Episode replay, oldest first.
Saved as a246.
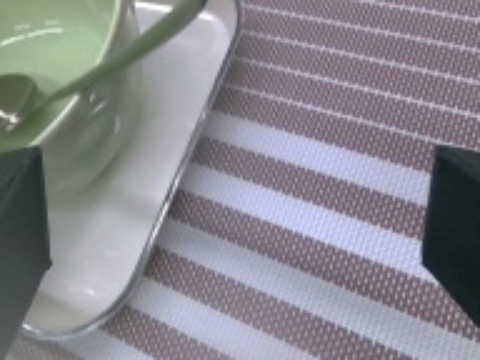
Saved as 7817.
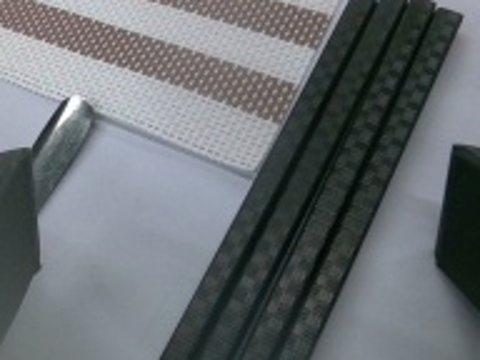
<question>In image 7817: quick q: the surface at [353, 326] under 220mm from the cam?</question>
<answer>Yes</answer>
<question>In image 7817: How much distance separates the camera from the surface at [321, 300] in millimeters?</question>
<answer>99mm</answer>
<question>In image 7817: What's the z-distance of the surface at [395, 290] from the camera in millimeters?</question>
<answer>104mm</answer>
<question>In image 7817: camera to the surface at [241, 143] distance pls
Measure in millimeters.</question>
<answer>119mm</answer>
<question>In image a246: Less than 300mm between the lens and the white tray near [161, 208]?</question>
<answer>Yes</answer>
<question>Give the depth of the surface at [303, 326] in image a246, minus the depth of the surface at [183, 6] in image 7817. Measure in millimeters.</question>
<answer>35mm</answer>
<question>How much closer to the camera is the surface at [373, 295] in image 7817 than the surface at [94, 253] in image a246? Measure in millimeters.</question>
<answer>91mm</answer>
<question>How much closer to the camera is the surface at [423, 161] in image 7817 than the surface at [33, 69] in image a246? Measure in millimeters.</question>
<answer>105mm</answer>
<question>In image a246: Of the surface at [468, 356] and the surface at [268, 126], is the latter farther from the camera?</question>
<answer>Yes</answer>
